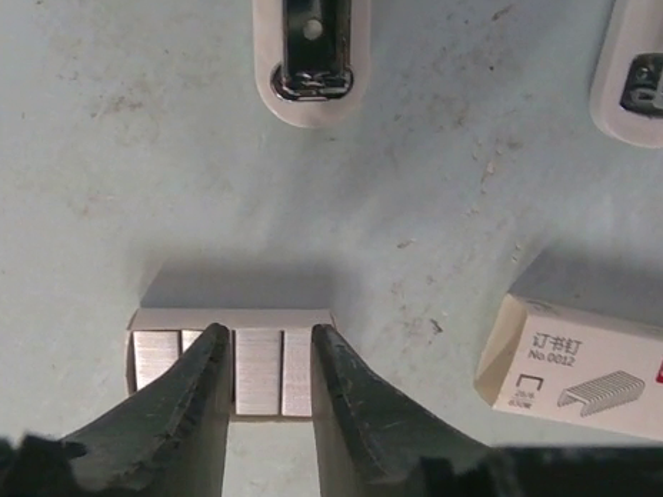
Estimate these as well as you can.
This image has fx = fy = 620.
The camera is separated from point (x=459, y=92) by 16.1 centimetres.
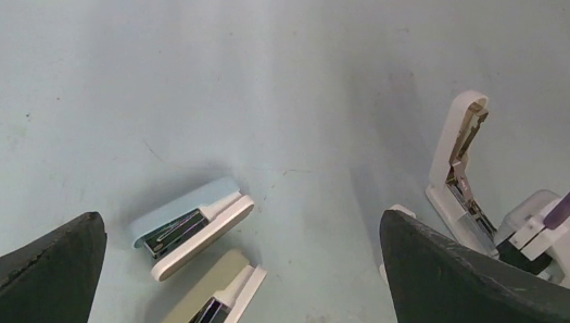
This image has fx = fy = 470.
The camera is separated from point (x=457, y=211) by 45.7 centimetres.
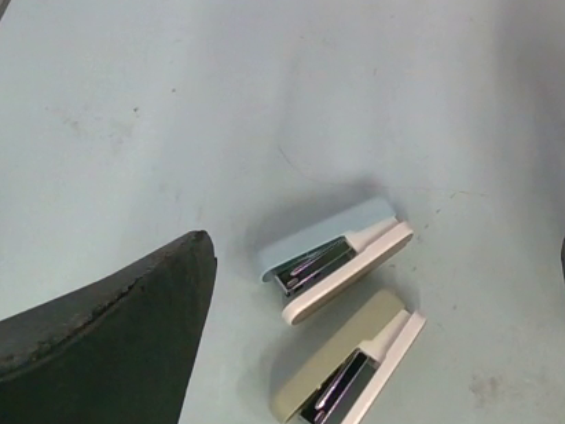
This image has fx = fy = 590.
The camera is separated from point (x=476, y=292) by 40.8 centimetres.
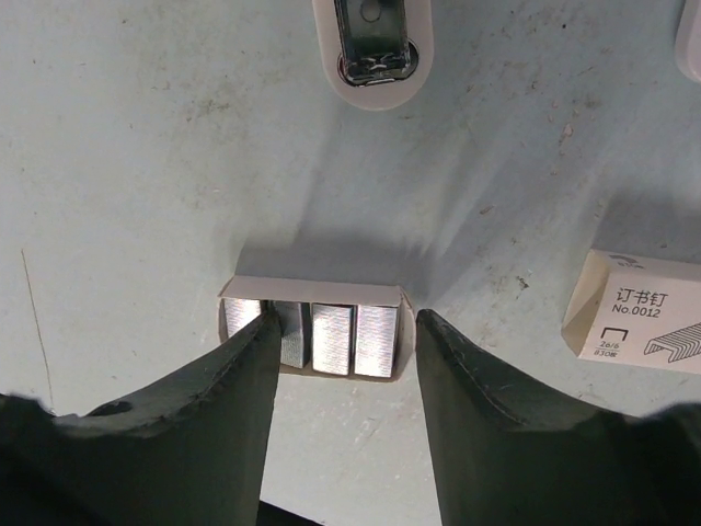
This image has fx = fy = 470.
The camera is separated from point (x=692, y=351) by 13.5 centimetres.
